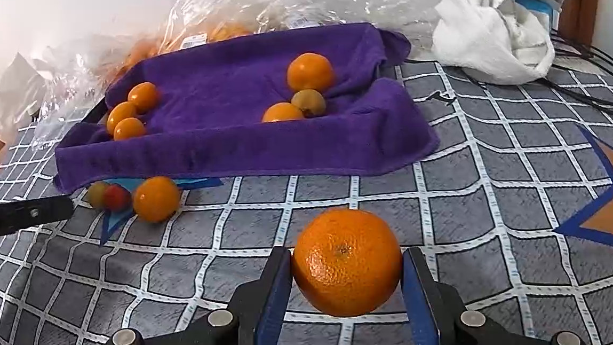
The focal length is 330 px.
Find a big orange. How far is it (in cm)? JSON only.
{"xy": [347, 258], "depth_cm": 10.7}
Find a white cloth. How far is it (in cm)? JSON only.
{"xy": [483, 31], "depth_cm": 26.4}
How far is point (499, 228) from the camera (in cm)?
16.3
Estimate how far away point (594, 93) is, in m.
0.280
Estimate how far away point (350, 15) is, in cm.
40.2
